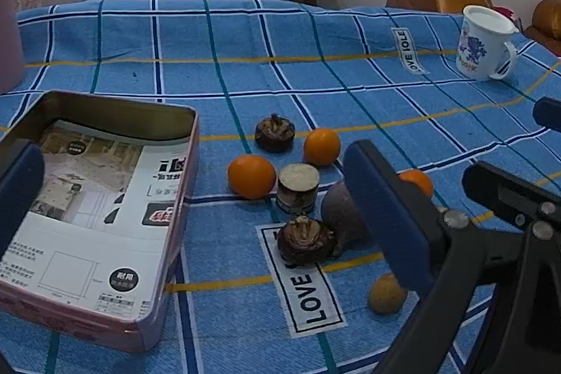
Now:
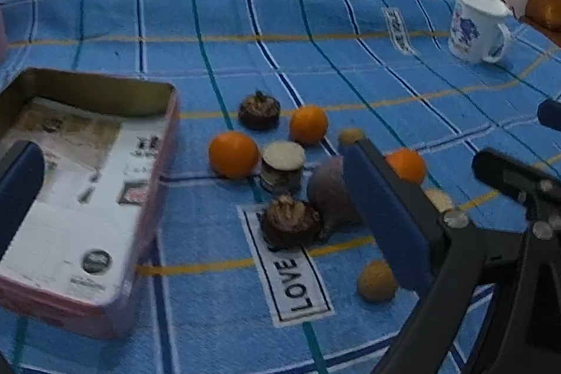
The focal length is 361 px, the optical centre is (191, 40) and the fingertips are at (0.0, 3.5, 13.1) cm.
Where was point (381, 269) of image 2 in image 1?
[389, 283]
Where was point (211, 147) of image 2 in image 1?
[229, 169]
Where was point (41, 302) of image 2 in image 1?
[72, 318]
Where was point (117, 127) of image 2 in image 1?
[138, 150]
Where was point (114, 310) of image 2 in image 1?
[142, 325]
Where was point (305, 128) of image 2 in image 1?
[318, 149]
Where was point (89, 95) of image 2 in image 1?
[111, 118]
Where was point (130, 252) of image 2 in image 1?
[156, 271]
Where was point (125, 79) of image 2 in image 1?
[145, 102]
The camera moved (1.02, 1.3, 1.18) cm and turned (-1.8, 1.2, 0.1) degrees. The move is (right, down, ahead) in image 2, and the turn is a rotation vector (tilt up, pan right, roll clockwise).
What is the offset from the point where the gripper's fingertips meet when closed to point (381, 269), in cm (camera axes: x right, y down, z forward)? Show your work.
In image 1: (389, 283)
Lens distortion: too large to triangulate
Depth ≈ 15.4 cm
Right of the camera ≈ 10.8 cm
Down from the camera ≈ 13.1 cm
Offset = (right, down, depth) - fingertips = (10.8, 13.1, 15.4) - (0.0, 3.5, 13.1) = (10.8, 9.6, 2.3) cm
If I closed now, would that point be between the fingertips? no
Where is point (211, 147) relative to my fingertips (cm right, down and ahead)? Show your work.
In image 1: (229, 169)
Lens distortion: too large to triangulate
Depth ≈ 26.1 cm
Right of the camera ≈ 1.5 cm
Down from the camera ≈ 8.0 cm
Offset = (right, down, depth) - fingertips = (1.5, 8.0, 26.1) - (0.0, 3.5, 13.1) = (1.5, 4.5, 13.0) cm
If I closed now, would that point be between the fingertips? no
